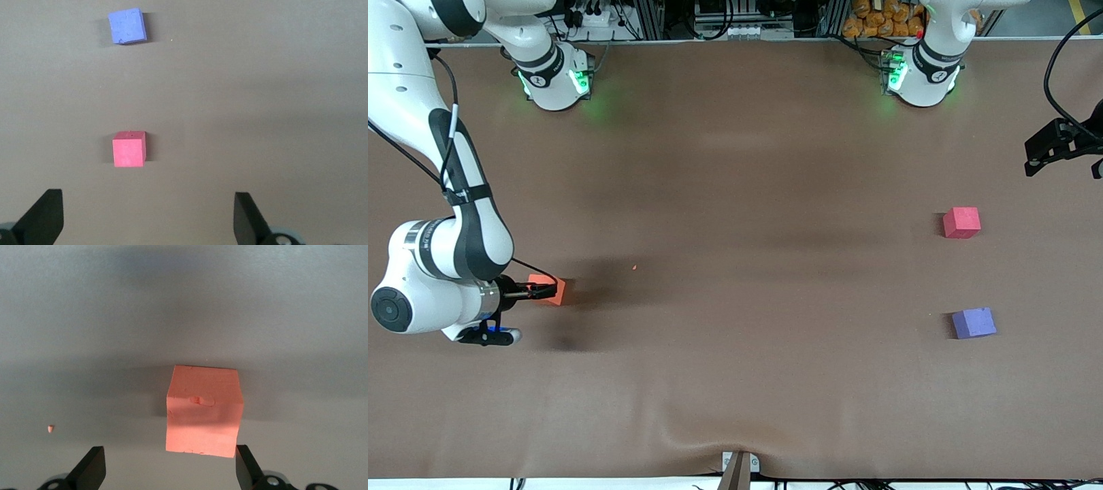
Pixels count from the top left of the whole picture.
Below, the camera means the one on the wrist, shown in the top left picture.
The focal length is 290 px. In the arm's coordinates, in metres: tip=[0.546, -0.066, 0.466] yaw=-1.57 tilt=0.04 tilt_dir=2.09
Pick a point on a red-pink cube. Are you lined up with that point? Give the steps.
Red-pink cube: pixel (129, 148)
Spot straight below the gripper: (170, 103)
Gap right in the picture ≈ -0.083 m
Gap up in the picture ≈ -0.086 m
Picture right, in the arm's axes = (cos(yaw), sin(yaw)) = (cos(-1.57), sin(-1.57)) = (0.001, -1.000)
Picture up, in the arm's axes = (-sin(yaw), cos(yaw)) = (1.000, 0.001)
Move = gap right * picture right + gap up * picture up = -0.083 * (0.001, -1.000) + (-0.086) * (1.000, 0.001) = (-0.086, 0.083) m
Goal = tip + move = (0.546, -0.066) + (-0.086, 0.083) = (0.460, 0.017) m
Distance to move = sqrt((-0.086)^2 + 0.083^2) = 0.120 m
Lined up (within 0.02 m)? 0.120 >= 0.02, so no
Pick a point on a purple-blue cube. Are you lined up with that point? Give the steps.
Purple-blue cube: pixel (127, 28)
Spot straight below the gripper: (170, 103)
Gap right in the picture ≈ -0.077 m
Gap up in the picture ≈ 0.155 m
Picture right, in the arm's axes = (cos(yaw), sin(yaw)) = (cos(-1.57), sin(-1.57)) = (0.001, -1.000)
Picture up, in the arm's axes = (-sin(yaw), cos(yaw)) = (1.000, 0.001)
Move = gap right * picture right + gap up * picture up = -0.077 * (0.001, -1.000) + 0.155 * (1.000, 0.001) = (0.155, 0.077) m
Goal = tip + move = (0.546, -0.066) + (0.155, 0.077) = (0.701, 0.011) m
Distance to move = sqrt(0.155^2 + 0.077^2) = 0.173 m
Lined up (within 0.02 m)? 0.173 >= 0.02, so no
